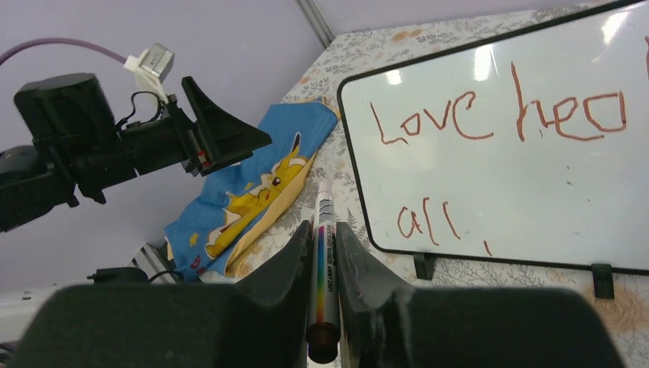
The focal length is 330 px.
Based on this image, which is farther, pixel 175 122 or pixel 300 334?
pixel 175 122

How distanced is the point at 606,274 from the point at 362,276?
29.2cm

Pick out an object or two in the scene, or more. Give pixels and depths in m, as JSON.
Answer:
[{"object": "marker", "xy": [324, 261], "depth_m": 0.115}, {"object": "whiteboard", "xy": [528, 192], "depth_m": 0.291}]

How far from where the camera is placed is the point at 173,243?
0.660m

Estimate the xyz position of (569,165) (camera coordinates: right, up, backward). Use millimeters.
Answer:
(196, 18, -267)

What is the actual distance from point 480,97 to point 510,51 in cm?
4.1

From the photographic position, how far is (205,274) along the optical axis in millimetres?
587

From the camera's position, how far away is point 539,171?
0.280m

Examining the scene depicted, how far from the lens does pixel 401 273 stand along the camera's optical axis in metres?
0.402

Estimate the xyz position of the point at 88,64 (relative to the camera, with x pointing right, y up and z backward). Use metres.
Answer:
(-0.446, 0.229, -0.610)

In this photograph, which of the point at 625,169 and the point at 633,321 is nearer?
the point at 625,169

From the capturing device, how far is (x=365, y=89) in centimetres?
34.7

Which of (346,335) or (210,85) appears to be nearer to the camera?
(346,335)

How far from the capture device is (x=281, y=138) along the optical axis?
0.707 m

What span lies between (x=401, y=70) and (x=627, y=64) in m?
0.167

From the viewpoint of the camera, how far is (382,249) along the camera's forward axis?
408 mm

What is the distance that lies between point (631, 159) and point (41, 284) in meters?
0.914

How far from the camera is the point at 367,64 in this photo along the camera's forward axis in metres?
0.747
